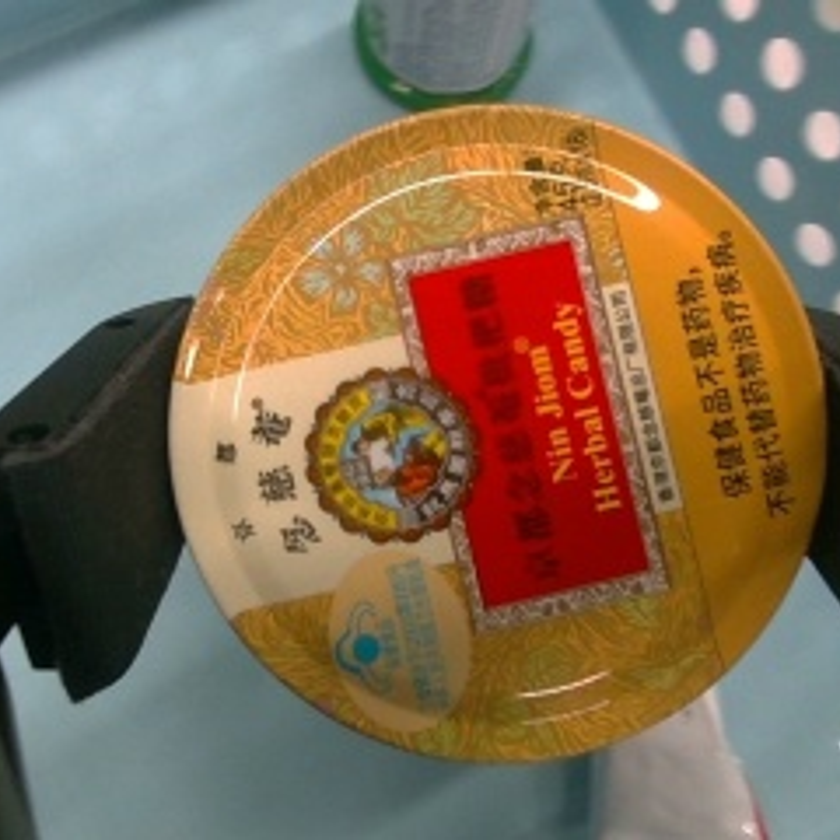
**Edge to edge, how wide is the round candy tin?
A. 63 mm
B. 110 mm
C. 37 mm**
A.

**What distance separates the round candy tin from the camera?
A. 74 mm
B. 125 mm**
A.

